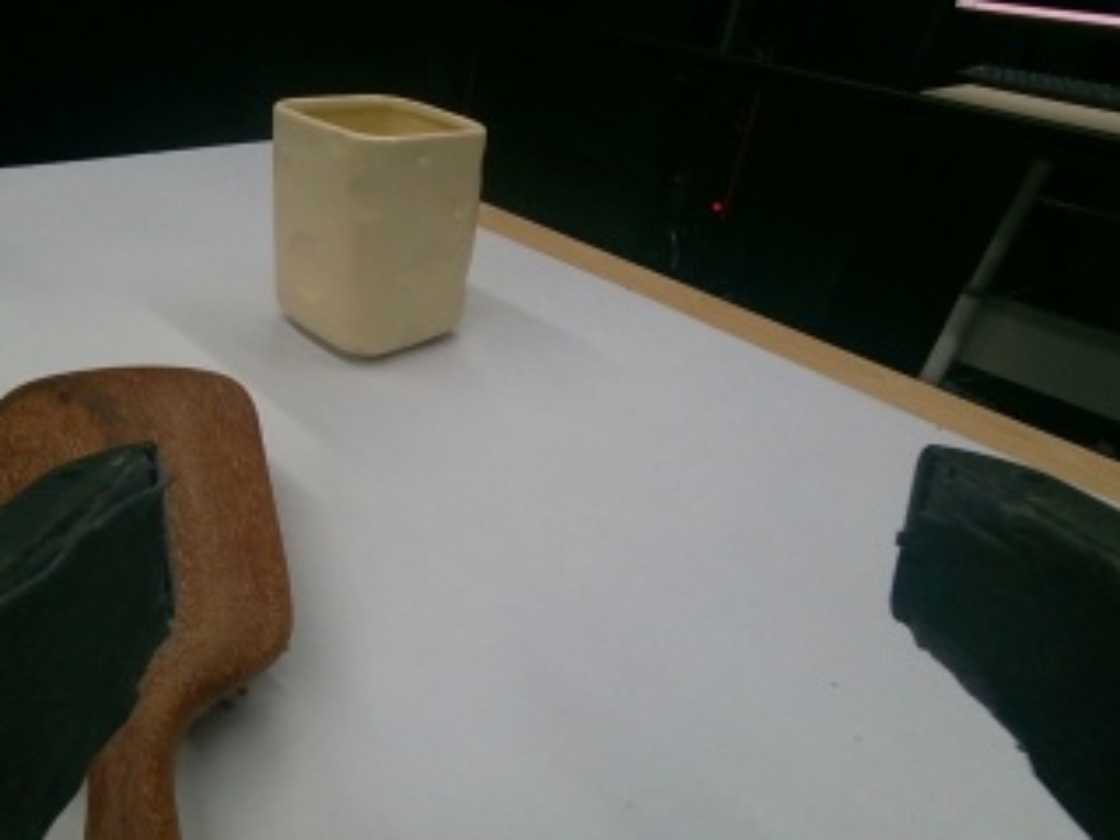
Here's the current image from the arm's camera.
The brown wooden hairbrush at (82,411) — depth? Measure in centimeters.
I'd estimate 23.5 cm.
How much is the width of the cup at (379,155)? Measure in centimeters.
The cup at (379,155): about 9.8 cm.
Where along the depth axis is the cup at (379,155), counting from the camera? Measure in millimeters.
I'd say 323 mm.
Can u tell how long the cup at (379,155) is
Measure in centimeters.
Maybe 13.8 cm.
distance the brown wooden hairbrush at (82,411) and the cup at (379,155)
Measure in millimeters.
Just about 163 mm.
